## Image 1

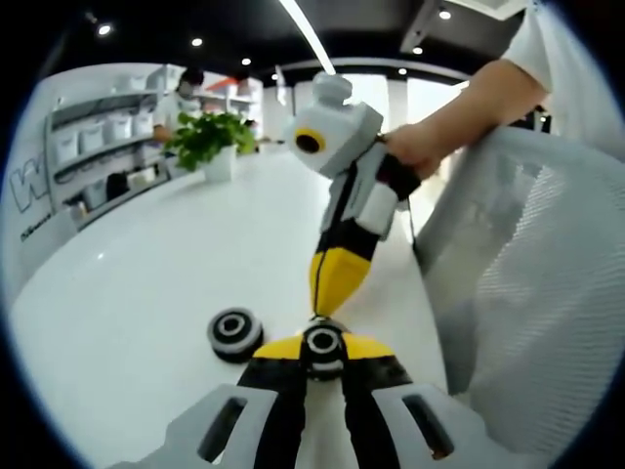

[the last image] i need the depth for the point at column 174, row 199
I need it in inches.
22.2 inches.
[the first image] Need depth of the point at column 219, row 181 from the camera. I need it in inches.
28.4 inches.
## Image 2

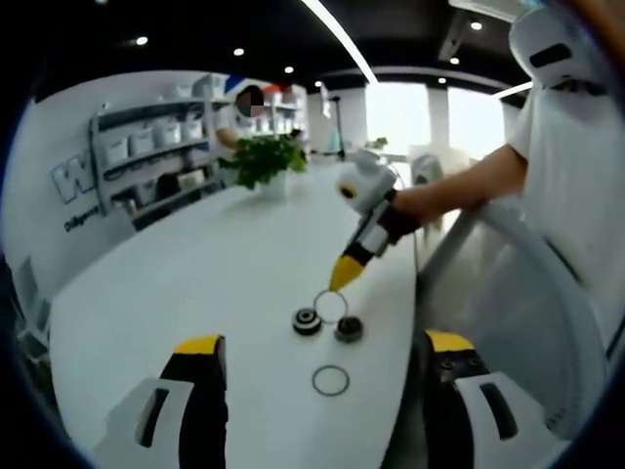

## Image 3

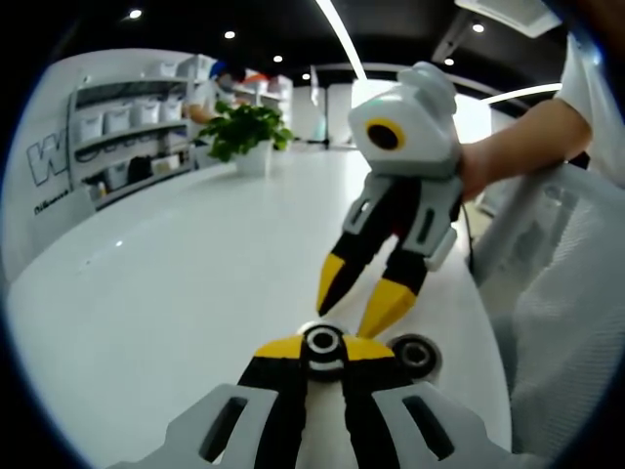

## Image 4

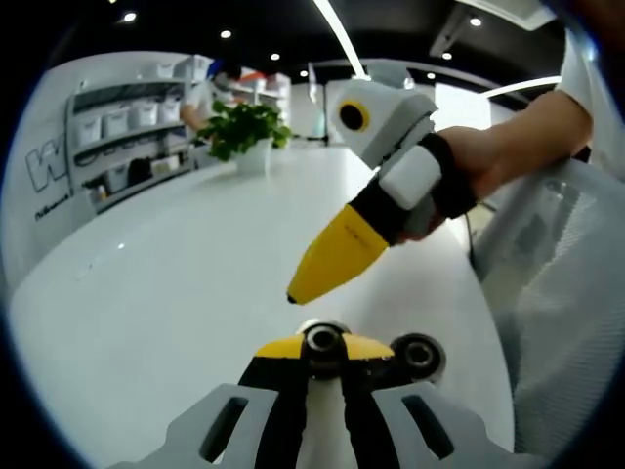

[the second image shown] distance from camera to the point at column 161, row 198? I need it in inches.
68.0 inches.
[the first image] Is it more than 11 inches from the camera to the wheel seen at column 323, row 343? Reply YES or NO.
NO.
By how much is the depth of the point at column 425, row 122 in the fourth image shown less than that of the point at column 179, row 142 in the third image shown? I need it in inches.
77.8 inches.
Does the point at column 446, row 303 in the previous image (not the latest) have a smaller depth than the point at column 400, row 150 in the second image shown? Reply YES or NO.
YES.
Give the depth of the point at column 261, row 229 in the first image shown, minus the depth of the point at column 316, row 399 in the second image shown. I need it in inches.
5.0 inches.
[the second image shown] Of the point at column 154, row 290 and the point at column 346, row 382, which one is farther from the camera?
The point at column 154, row 290.
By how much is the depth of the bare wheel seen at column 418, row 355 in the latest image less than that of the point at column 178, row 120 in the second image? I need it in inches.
72.0 inches.
